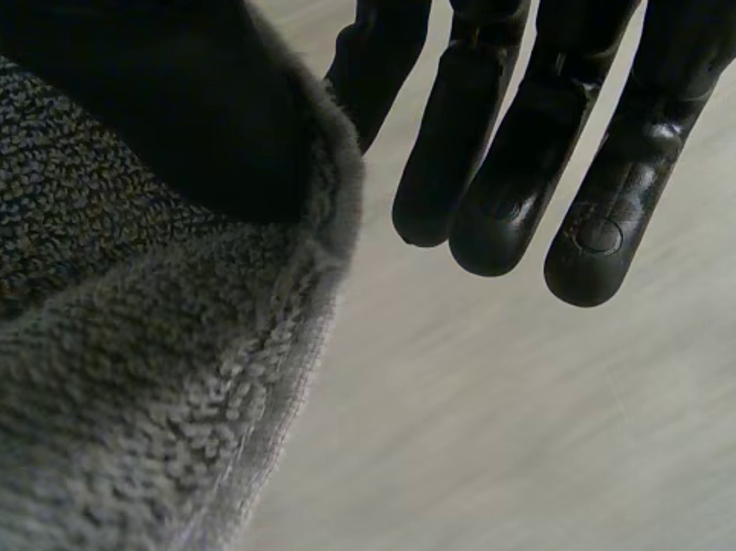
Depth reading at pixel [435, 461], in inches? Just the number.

21.4

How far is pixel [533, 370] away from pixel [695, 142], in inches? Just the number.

10.8

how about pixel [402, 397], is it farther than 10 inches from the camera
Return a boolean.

True

